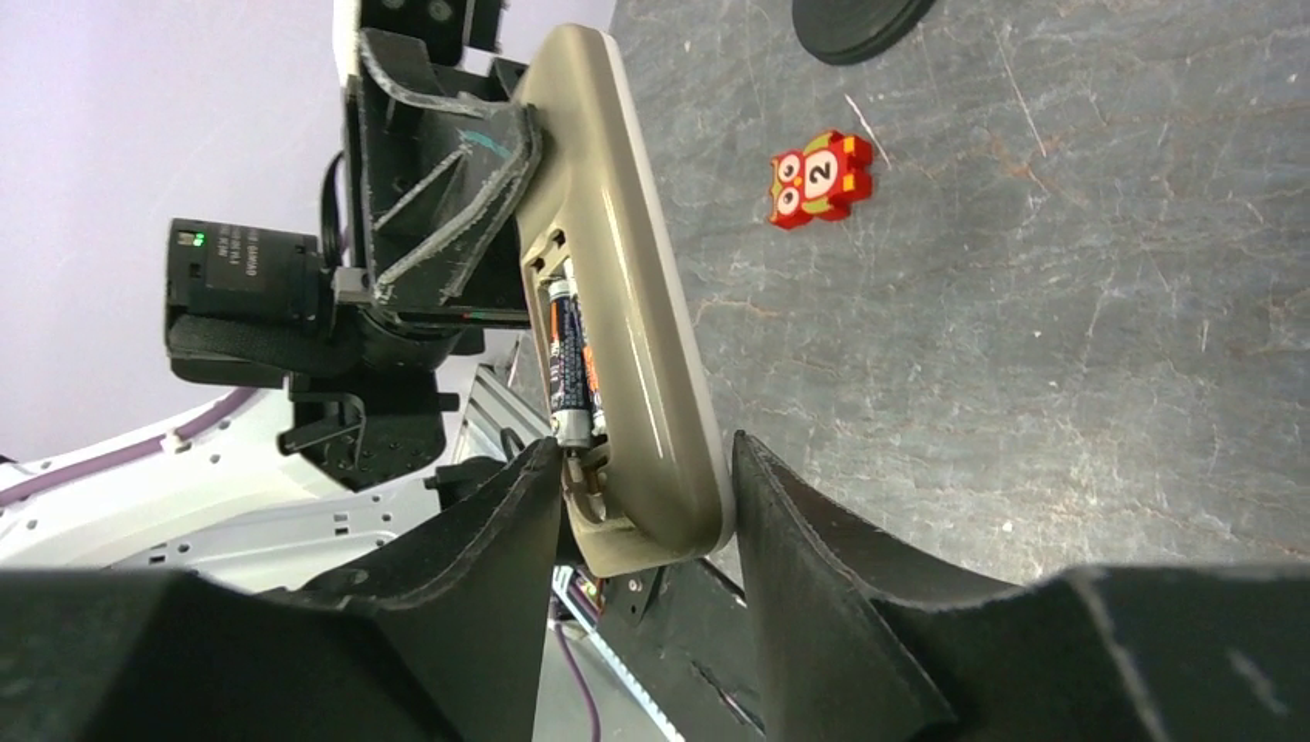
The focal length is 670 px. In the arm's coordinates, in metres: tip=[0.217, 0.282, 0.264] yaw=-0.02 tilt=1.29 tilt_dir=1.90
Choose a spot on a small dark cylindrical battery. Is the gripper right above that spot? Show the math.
Small dark cylindrical battery: pixel (570, 416)
Going straight down, the gripper lands at: (645, 449)
Error right in the picture ≈ -0.012 m
Error up in the picture ≈ 0.008 m
Picture right, in the arm's axes = (cos(yaw), sin(yaw)) = (cos(-0.02), sin(-0.02)) = (1.000, -0.020)
Picture up, in the arm's axes = (-sin(yaw), cos(yaw)) = (0.020, 1.000)
Move = error right × picture right + error up × picture up = -0.012 × (1.000, -0.020) + 0.008 × (0.020, 1.000) = (-0.012, 0.008) m
New position = tip + move = (0.217, 0.282) + (-0.012, 0.008) = (0.205, 0.290) m
Distance to move = √((-0.012)² + 0.008²) = 0.014 m
Lined up (within 0.02 m)? 0.014 < 0.02, so yes
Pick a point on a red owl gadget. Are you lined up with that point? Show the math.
Red owl gadget: pixel (821, 176)
Going straight down, the gripper lands at: (645, 449)
Error right in the picture ≈ -0.109 m (as if seen from straight overhead; perspective puts the point's pixel right of the landing spot)
Error up in the picture ≈ 0.203 m
Picture right, in the arm's axes = (cos(yaw), sin(yaw)) = (cos(-0.02), sin(-0.02)) = (1.000, -0.020)
Picture up, in the arm's axes = (-sin(yaw), cos(yaw)) = (0.020, 1.000)
Move = error right × picture right + error up × picture up = -0.109 × (1.000, -0.020) + 0.203 × (0.020, 1.000) = (-0.105, 0.205) m
New position = tip + move = (0.217, 0.282) + (-0.105, 0.205) = (0.112, 0.487) m
Distance to move = √((-0.105)² + 0.205²) = 0.230 m
Lined up (within 0.02 m)? 0.230 ≥ 0.02, so no
